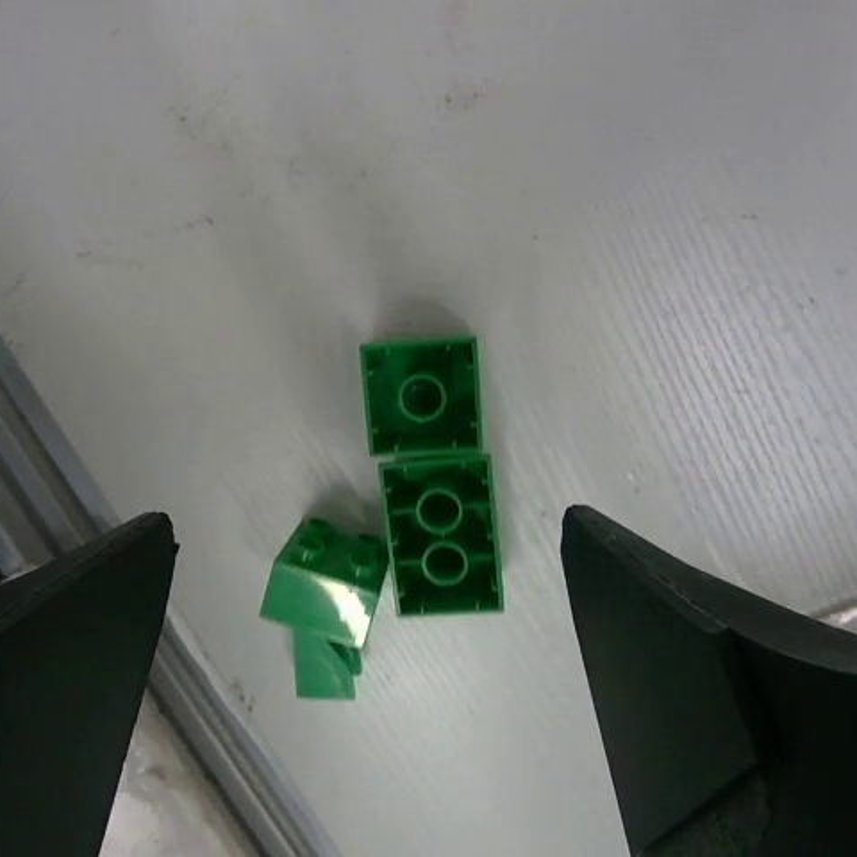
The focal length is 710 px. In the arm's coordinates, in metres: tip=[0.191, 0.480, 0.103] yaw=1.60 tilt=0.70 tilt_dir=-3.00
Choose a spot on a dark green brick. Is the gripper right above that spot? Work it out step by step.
Dark green brick: pixel (420, 382)
Going straight down, the gripper lands at: (389, 471)
Offset right in the picture ≈ 0.009 m
Offset up in the picture ≈ 0.025 m
Picture right, in the arm's axes = (cos(yaw), sin(yaw)) = (cos(1.60), sin(1.60)) = (-0.029, 1.000)
Picture up, in the arm's axes = (-sin(yaw), cos(yaw)) = (-1.000, -0.029)
Move = offset right * picture right + offset up * picture up = 0.009 * (-0.029, 1.000) + 0.025 * (-1.000, -0.029) = (-0.025, 0.008) m
New position = tip + move = (0.191, 0.480) + (-0.025, 0.008) = (0.166, 0.488) m
Length of the move = sqrt((-0.025)^2 + 0.008^2) = 0.026 m
Lined up (within 0.02 m)? 0.026 >= 0.02, so no
